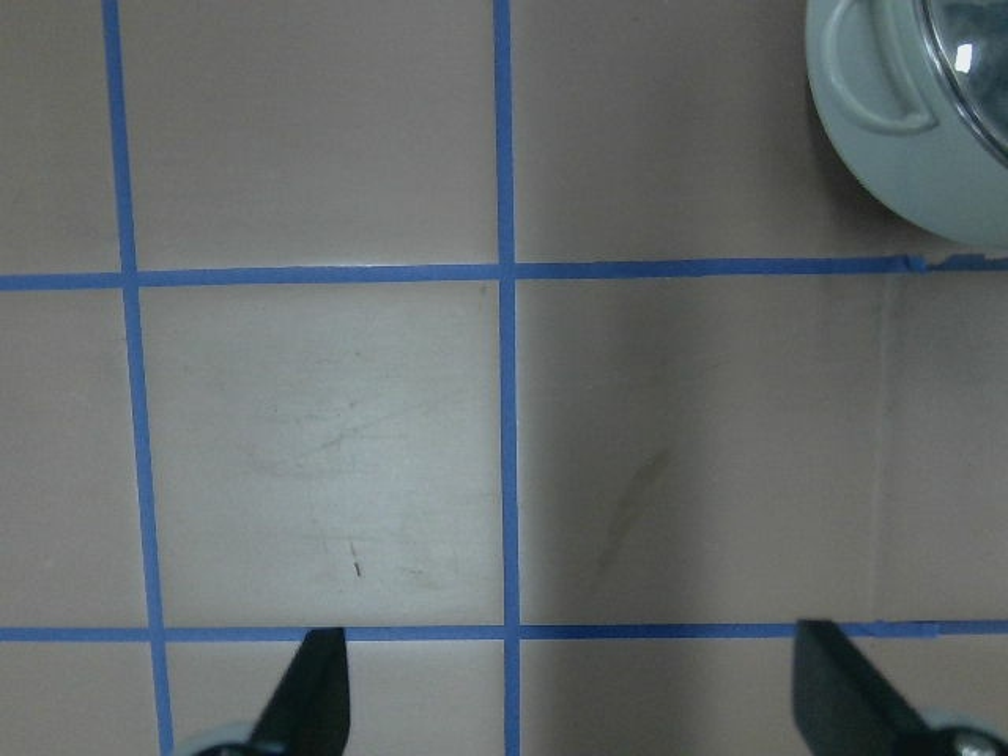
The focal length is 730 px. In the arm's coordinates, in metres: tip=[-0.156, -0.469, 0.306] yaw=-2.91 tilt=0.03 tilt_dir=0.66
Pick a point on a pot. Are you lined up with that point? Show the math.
Pot: at (904, 150)
Spot straight below the gripper: (539, 413)
Error right in the picture ≈ 0.175 m
Error up in the picture ≈ 0.144 m
Picture right, in the arm's axes = (cos(yaw), sin(yaw)) = (cos(-2.91), sin(-2.91)) = (-0.973, -0.230)
Picture up, in the arm's axes = (-sin(yaw), cos(yaw)) = (0.230, -0.973)
Move = error right × picture right + error up × picture up = 0.175 × (-0.973, -0.230) + 0.144 × (0.230, -0.973) = (-0.137, -0.180) m
Goal = tip + move = (-0.156, -0.469) + (-0.137, -0.180) = (-0.293, -0.649) m
Distance to move = √((-0.137)² + (-0.180)²) = 0.226 m
Lined up (within 0.02 m)? 0.226 ≥ 0.02, so no
